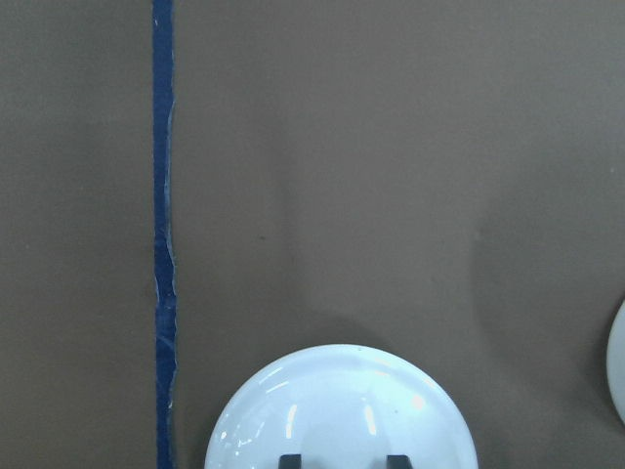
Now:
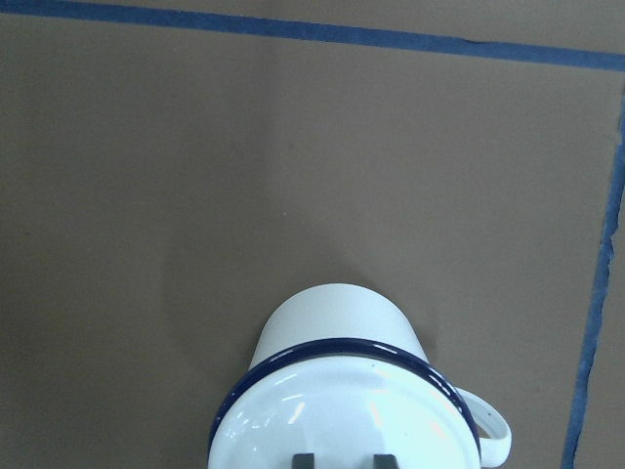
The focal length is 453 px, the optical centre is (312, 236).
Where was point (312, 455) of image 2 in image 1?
moved
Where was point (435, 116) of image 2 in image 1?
out of view
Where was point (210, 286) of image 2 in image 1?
[525, 281]
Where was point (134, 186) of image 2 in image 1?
[408, 154]
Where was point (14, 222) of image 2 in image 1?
[245, 223]
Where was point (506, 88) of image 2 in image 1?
out of view
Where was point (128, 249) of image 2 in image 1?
[406, 242]
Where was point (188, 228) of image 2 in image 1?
[487, 203]
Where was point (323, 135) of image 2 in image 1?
out of view
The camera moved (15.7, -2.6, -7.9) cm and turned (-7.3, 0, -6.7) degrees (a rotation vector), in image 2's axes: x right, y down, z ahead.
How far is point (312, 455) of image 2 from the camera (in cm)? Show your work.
In image 1: it moved, so can't triangulate
Depth by eye ≈ 16.3 cm
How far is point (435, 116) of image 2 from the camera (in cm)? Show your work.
In image 1: out of view, so can't triangulate
Depth by eye ≈ 27.0 cm
